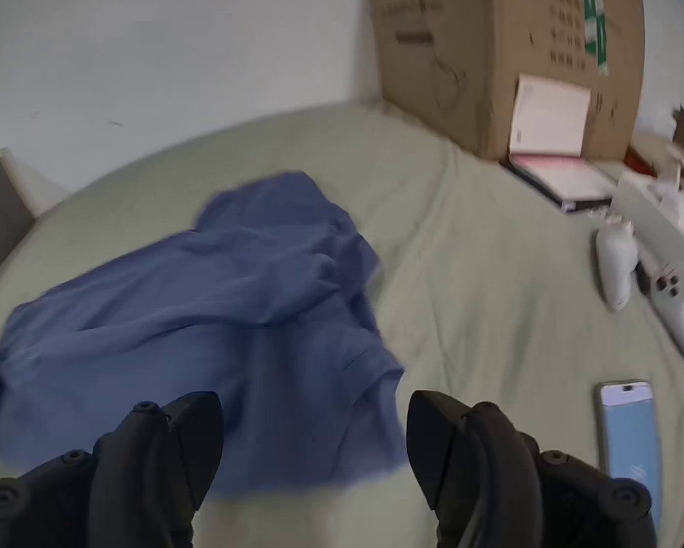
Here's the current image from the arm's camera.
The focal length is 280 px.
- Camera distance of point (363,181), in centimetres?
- 40.3 centimetres
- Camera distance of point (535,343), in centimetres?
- 19.8 centimetres
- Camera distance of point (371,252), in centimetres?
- 28.3 centimetres
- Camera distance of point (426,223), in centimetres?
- 31.8 centimetres
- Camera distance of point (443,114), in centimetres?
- 52.3 centimetres
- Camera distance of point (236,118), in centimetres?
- 81.5 centimetres
